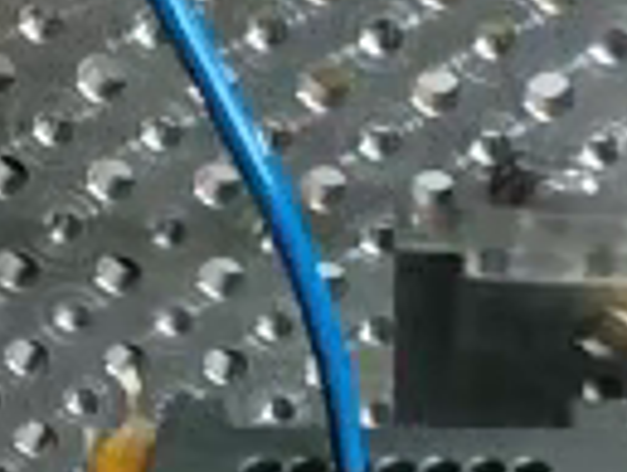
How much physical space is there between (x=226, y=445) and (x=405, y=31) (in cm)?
14.7

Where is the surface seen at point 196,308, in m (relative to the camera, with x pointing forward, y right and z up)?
(0.287, -0.023, -0.014)

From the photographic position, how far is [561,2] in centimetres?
25.2

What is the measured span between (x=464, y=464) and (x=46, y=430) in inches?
7.96

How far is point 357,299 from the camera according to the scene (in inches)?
11.13

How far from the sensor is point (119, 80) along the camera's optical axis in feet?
0.880

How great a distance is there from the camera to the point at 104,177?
0.911 ft

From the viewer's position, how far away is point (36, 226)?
0.923 ft

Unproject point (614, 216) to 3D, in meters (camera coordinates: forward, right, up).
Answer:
(0.270, 0.056, 0.004)

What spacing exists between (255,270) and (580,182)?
6.4 cm

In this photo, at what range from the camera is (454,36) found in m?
0.256

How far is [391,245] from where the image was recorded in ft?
0.907

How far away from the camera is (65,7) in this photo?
0.853 ft

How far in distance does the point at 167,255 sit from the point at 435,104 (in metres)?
0.060

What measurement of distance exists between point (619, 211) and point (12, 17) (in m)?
0.115

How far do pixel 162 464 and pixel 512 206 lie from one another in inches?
6.32

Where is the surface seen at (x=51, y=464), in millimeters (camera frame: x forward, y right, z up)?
(308, -55, -48)

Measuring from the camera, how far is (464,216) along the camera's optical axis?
271mm
